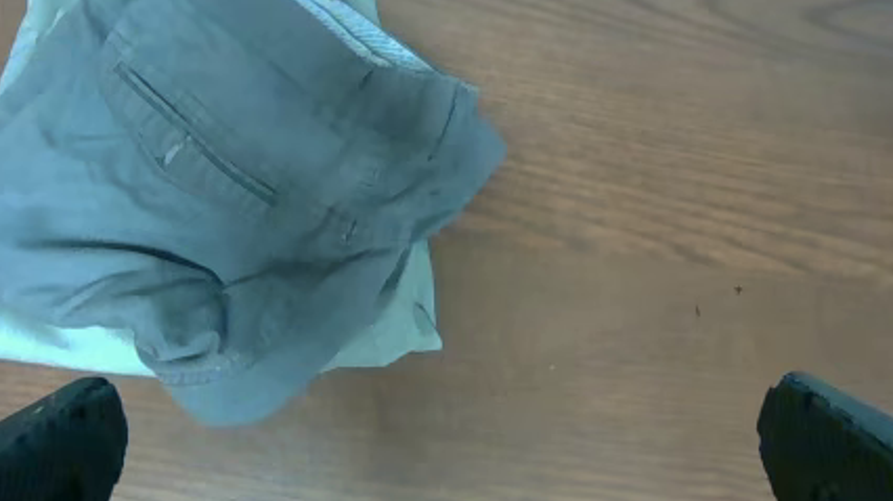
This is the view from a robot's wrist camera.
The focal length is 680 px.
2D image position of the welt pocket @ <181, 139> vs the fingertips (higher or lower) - Higher.
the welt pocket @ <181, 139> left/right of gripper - Left.
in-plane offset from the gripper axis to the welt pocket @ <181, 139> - Left 15.0 centimeters / down 8.2 centimeters.
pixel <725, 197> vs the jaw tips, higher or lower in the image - Higher.
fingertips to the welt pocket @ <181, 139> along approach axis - 28.3 centimeters.
